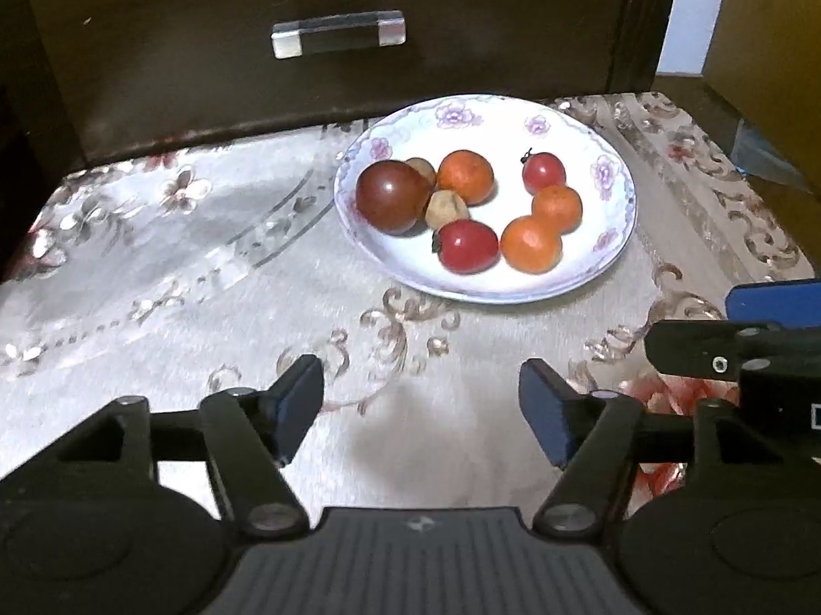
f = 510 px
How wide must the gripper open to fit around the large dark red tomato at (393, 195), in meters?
0.041 meters, roughly.

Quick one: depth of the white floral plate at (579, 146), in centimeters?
Maybe 32.6 centimeters.

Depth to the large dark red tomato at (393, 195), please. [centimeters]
26.6 centimeters.

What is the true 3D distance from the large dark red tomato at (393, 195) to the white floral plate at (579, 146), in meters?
Best guess: 0.142 meters.

